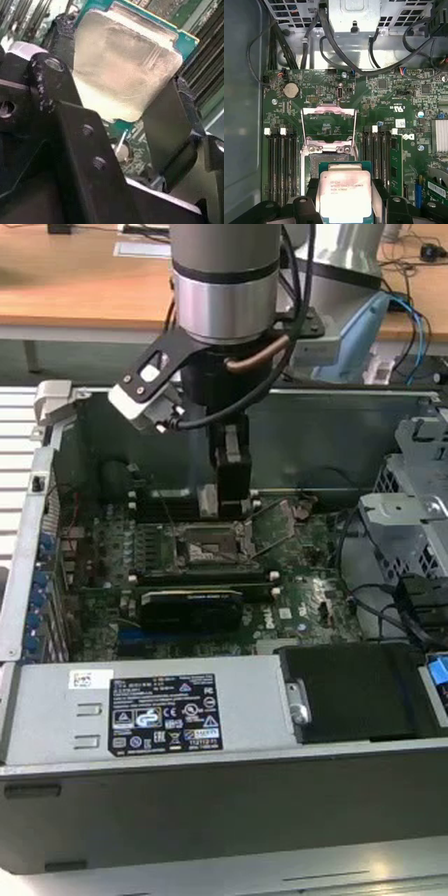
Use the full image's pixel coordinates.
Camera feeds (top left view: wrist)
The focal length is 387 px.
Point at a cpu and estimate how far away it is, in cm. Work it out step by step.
Position in the image: (125, 45)
Edges: (74, 36), (164, 86)
Span in the image = sqrt((164 - 74)^2 + (86 - 36)^2) = 103 px
Actual span ≈ 4.1 cm
Distance from the camera = focal length * actual span / span in the image = 387 * 4.1 / 103 = 15.4 cm
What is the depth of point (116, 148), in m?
0.285
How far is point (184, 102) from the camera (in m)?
0.140
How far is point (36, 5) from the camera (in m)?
0.228
